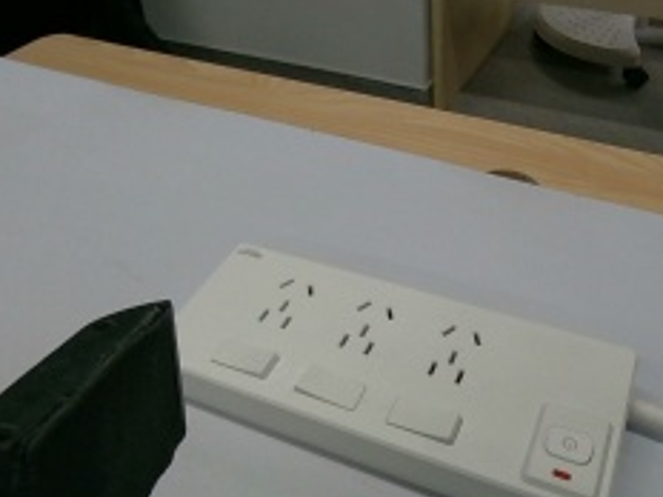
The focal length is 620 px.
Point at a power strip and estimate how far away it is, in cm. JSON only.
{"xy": [407, 378], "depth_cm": 27.2}
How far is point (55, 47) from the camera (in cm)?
64.0
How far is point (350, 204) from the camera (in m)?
0.40
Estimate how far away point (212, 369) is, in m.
0.28
